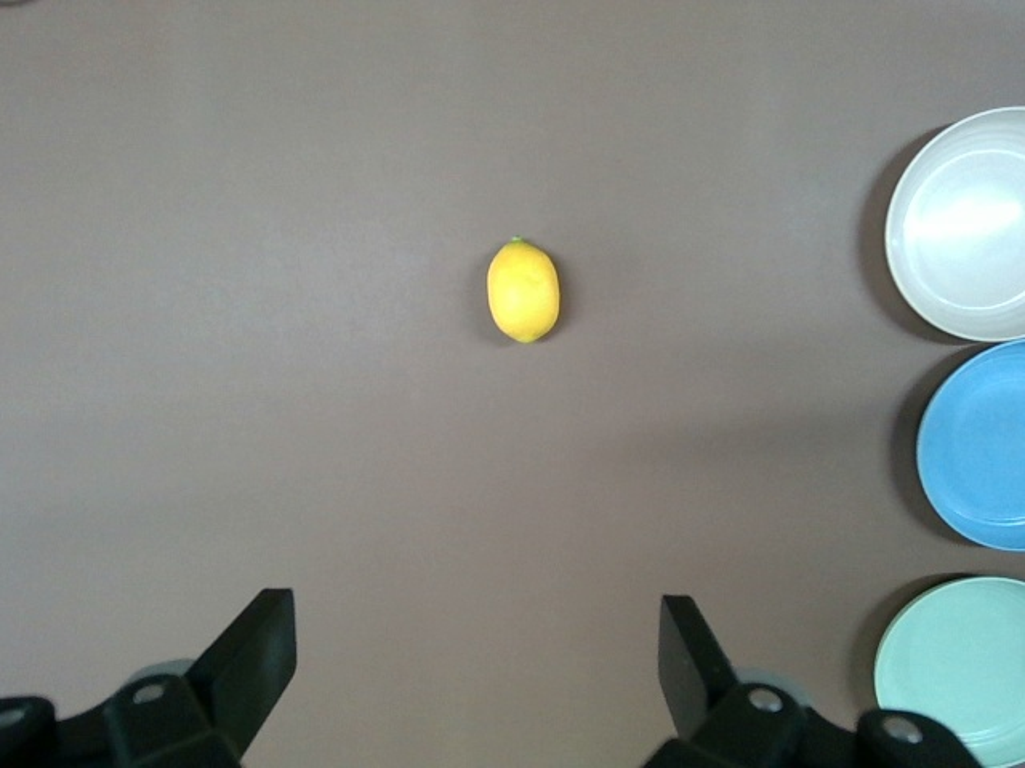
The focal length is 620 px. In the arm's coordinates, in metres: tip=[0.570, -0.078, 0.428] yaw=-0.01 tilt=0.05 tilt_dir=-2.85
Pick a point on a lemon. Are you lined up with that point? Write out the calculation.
Lemon: at (521, 272)
Spot straight below the gripper: (527, 410)
Gap right in the image ≈ -0.001 m
Gap up in the image ≈ 0.124 m
Image right, in the arm's axes = (cos(yaw), sin(yaw)) = (cos(-0.01), sin(-0.01)) = (1.000, -0.010)
Image up, in the arm's axes = (-sin(yaw), cos(yaw)) = (0.010, 1.000)
Move = gap right * image right + gap up * image up = -0.001 * (1.000, -0.010) + 0.124 * (0.010, 1.000) = (0.000, 0.124) m
Target = tip + move = (0.570, -0.078) + (0.000, 0.124) = (0.570, 0.046) m
Length of the move = sqrt(0.000^2 + 0.124^2) = 0.124 m
Lined up (within 0.02 m)? 0.124 >= 0.02, so no
